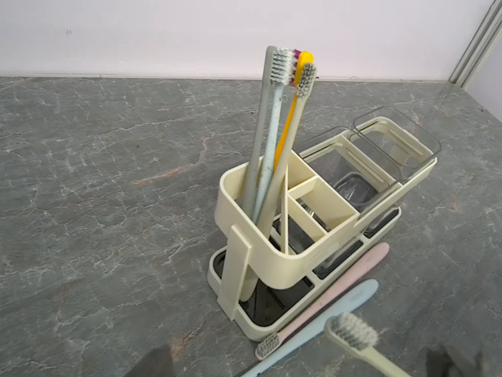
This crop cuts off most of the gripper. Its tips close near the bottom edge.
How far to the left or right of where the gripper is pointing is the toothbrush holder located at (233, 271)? It comes to 4.5 cm to the left.
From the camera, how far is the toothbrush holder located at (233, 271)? Approximately 24.2 cm.
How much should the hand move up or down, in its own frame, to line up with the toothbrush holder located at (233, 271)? For the arm to point straight at the toothbrush holder located at (233, 271), its up/down shift in the gripper's frame is 7.8 cm down.
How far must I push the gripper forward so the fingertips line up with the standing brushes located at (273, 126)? 16.8 cm forward.
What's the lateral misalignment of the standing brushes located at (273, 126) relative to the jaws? 1.6 cm to the left to line up with the standing brushes located at (273, 126).
